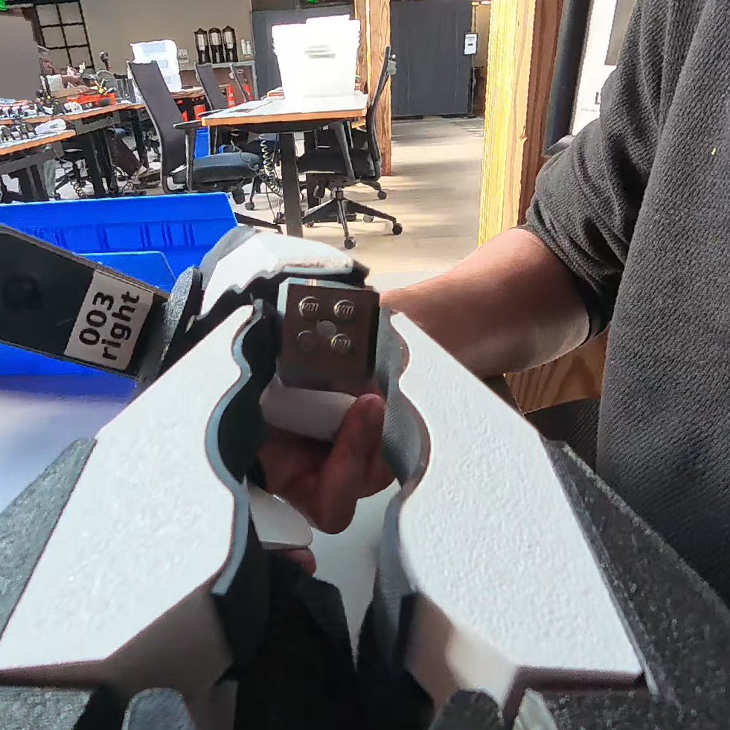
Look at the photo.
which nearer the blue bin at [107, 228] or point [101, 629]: point [101, 629]
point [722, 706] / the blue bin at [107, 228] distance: 653 mm
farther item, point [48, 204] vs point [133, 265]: point [48, 204]
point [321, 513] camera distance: 245 mm
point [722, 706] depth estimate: 62 mm
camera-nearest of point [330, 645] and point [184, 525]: point [184, 525]
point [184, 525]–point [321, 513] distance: 172 mm
